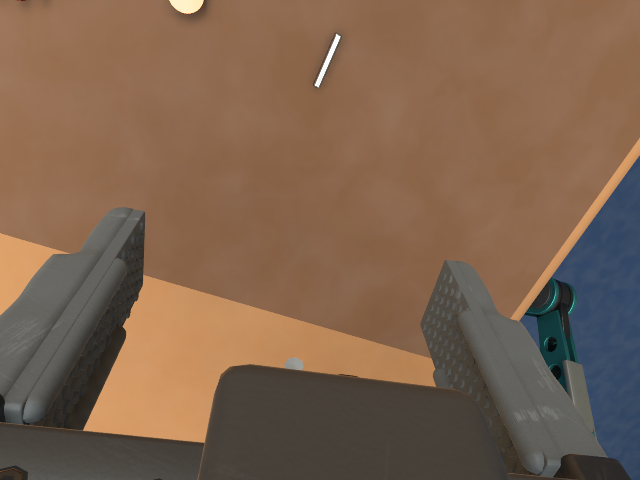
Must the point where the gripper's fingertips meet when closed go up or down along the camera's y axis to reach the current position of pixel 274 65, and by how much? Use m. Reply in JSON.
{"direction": "up", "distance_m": 0.120}

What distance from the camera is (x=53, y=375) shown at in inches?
3.43

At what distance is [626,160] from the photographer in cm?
36.8

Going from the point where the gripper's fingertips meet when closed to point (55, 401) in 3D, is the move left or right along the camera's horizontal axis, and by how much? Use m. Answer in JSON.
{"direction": "left", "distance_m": 0.043}

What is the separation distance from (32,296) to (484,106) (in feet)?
1.007

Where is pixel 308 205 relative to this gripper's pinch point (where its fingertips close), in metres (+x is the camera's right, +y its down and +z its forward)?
(0.000, -0.035, 0.190)

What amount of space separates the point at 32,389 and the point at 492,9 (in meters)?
0.322

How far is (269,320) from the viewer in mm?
389

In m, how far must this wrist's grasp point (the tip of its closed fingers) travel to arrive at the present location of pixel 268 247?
0.203

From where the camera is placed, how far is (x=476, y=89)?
0.326m

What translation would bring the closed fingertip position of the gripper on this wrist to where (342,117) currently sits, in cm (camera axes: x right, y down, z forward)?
(2.4, -9.3, 16.4)

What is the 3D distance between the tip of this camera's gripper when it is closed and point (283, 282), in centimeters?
21.8

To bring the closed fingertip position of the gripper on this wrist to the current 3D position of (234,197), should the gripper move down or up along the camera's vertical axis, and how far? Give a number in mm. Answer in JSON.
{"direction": "up", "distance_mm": 40}

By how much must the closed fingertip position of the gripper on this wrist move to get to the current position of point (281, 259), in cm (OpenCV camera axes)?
(-2.1, 0.4, 20.6)

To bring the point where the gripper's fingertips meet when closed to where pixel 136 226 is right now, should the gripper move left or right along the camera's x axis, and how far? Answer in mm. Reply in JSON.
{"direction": "left", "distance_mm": 44}

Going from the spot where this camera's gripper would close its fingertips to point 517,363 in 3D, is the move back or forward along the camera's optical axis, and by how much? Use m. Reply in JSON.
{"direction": "back", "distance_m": 0.042}

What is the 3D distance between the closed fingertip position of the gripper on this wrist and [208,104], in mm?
188

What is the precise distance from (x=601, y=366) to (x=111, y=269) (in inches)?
70.44

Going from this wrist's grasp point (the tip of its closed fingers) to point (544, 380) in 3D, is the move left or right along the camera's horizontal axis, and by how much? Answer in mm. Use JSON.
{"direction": "right", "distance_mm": 61}

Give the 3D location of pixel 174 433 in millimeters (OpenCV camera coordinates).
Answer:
(-130, 173, 430)
